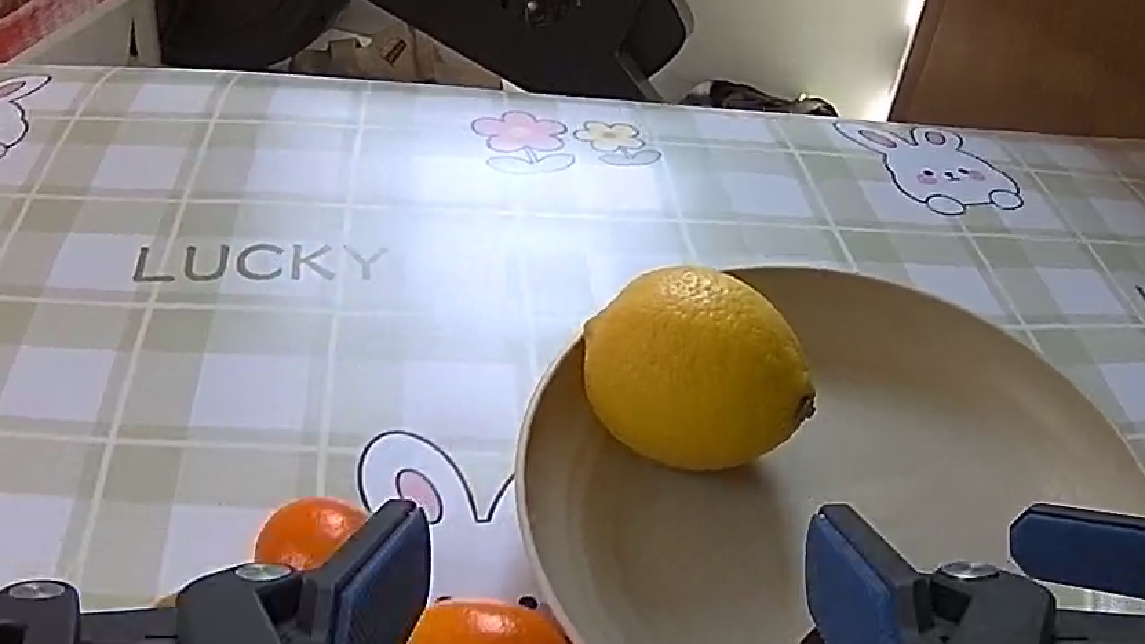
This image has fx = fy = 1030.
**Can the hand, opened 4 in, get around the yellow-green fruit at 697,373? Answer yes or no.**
yes

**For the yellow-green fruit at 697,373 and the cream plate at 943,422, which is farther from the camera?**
the cream plate

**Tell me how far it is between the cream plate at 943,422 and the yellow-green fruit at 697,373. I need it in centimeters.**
10.6 cm

